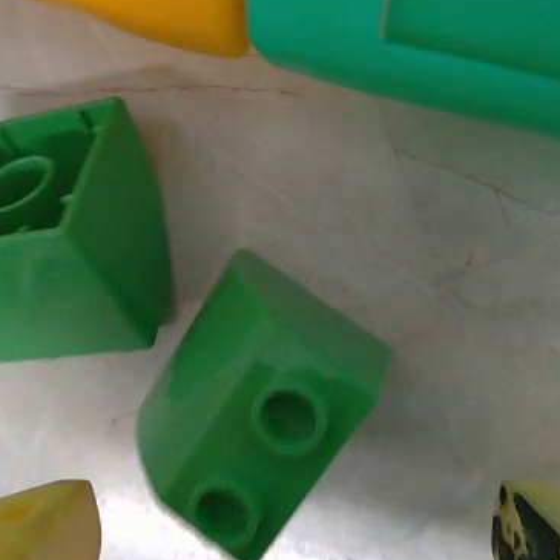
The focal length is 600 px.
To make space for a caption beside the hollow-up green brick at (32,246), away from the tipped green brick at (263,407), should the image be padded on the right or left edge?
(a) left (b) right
a
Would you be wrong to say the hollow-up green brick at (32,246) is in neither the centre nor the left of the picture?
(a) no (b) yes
b
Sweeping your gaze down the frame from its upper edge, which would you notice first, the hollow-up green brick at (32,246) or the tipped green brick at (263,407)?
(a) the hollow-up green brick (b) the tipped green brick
a
